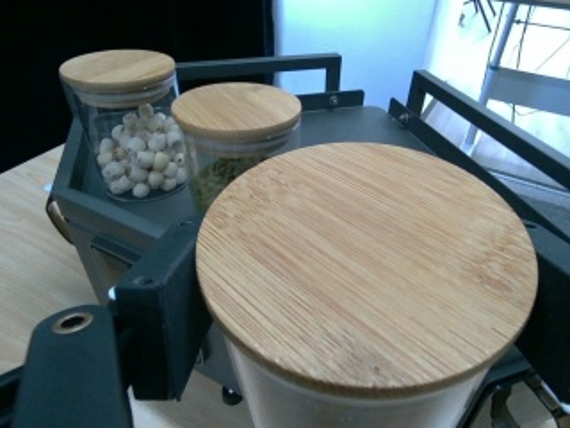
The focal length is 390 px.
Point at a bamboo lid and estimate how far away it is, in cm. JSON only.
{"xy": [367, 263], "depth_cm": 6.1}
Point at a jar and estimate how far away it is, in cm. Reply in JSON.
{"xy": [118, 82], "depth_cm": 22.0}
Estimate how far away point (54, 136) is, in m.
1.223
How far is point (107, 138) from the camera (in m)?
0.244
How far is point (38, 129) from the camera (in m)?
1.176
